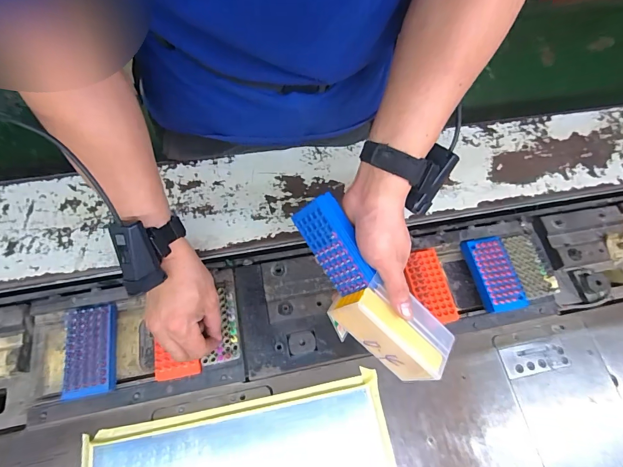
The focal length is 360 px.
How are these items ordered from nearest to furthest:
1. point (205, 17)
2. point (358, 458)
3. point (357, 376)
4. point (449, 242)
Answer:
point (205, 17) < point (358, 458) < point (357, 376) < point (449, 242)

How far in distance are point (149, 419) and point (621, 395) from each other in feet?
2.095

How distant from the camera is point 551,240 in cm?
61.5

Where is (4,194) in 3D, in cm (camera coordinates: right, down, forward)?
(-43.5, -5.5, 51.4)

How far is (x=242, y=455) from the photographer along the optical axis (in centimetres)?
44.8

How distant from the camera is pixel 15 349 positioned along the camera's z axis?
0.479m

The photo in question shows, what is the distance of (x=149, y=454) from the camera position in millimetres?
434

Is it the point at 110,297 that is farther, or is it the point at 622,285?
the point at 622,285

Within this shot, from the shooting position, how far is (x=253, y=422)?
46.5 cm

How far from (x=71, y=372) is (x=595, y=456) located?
0.677 meters

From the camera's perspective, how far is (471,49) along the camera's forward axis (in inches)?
12.26

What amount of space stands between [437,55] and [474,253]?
0.347m

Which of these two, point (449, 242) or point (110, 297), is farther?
point (449, 242)

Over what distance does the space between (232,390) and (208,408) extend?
3.7 cm

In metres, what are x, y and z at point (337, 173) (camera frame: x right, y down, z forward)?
(0.041, -0.095, 0.570)

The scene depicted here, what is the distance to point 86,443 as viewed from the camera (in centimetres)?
43.7

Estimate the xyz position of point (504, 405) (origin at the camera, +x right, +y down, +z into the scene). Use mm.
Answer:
(260, 232, 487)

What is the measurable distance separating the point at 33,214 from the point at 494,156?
2.323 feet

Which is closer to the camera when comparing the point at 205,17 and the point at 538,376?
the point at 205,17

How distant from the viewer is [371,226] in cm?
35.8

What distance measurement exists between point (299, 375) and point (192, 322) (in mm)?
171

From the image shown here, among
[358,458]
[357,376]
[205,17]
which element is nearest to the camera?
[205,17]

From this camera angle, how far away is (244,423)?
46.3 centimetres
